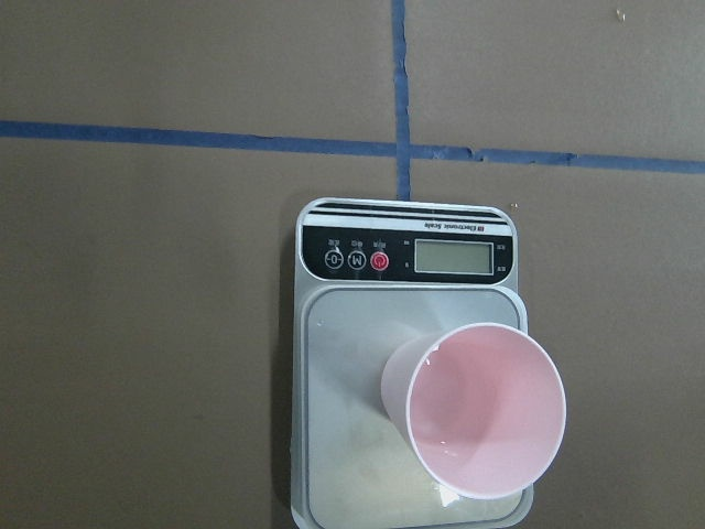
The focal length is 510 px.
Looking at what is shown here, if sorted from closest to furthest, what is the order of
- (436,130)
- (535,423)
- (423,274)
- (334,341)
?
1. (535,423)
2. (334,341)
3. (423,274)
4. (436,130)

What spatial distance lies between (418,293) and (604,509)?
21.5cm

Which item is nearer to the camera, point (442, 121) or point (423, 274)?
point (423, 274)

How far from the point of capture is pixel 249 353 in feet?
1.077

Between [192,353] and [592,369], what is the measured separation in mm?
280

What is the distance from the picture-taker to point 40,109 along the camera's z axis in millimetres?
316

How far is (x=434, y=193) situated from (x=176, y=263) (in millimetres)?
179

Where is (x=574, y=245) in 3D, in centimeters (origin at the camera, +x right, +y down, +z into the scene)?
(16.3, -1.6, 37.6)

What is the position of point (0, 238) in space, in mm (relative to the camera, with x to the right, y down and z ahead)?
(-212, -17, 307)

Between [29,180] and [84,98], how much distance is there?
6.1cm

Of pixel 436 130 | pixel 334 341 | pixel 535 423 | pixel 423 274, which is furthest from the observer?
pixel 436 130

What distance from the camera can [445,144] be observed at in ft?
1.193

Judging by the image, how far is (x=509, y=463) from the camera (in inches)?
10.18

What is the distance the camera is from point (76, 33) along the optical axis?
0.323 metres

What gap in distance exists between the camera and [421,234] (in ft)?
1.094

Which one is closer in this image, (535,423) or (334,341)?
(535,423)

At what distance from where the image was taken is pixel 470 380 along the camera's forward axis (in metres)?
0.304

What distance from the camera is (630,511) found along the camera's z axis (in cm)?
36.8

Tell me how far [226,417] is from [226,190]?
0.145 m

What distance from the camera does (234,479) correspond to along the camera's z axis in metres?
0.320

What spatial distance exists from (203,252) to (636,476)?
0.345m

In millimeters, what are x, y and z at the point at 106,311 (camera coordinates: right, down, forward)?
(-152, 27, 315)
